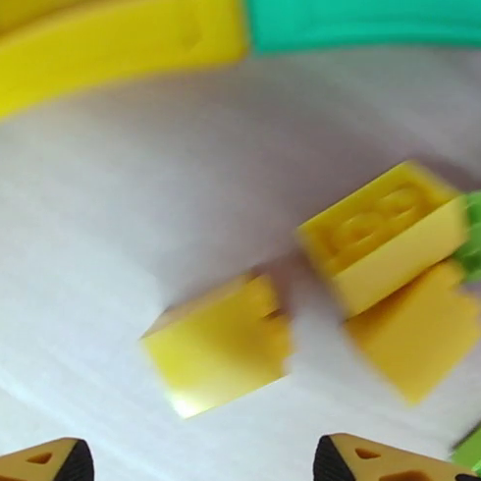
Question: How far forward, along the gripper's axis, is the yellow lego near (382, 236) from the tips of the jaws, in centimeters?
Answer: 4.9 cm.

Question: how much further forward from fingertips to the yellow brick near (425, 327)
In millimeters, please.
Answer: 34 mm.

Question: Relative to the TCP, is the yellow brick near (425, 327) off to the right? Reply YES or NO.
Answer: YES.

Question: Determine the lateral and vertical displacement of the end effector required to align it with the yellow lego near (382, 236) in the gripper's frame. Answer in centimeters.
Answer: Right 5.5 cm and up 3.6 cm.

